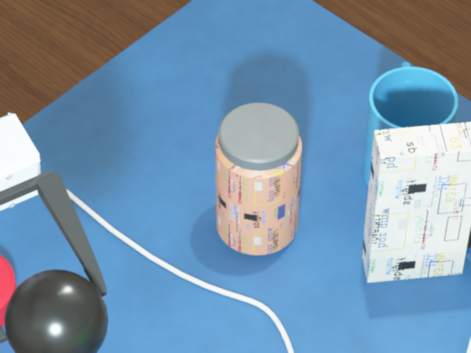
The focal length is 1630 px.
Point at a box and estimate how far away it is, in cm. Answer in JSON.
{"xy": [418, 202], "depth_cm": 145.6}
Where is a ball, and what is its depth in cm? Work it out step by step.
Location: (56, 315)
Endpoints: (5, 311), (107, 311)
Size in the image = 107 - 5 = 102 px
Physical size ≈ 6.4 cm
Distance = focal length · physical size / size in the image = 1630 · 6.4 / 102 = 102.3 cm
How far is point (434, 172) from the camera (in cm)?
142.5
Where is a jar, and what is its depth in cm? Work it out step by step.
Location: (257, 179)
Endpoints: (215, 179), (299, 179)
Size in the image = 299 - 215 = 84 px
Physical size ≈ 7.7 cm
Distance = focal length · physical size / size in the image = 1630 · 7.7 / 84 = 149.4 cm
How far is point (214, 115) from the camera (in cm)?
167.8
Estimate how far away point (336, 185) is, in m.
1.618
